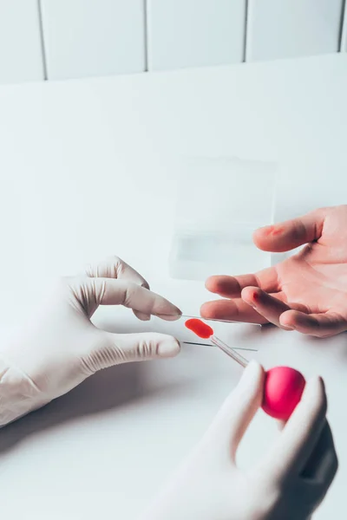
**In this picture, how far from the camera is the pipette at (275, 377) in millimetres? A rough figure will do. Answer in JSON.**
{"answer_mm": 566}

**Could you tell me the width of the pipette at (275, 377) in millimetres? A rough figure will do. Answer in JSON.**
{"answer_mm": 29}

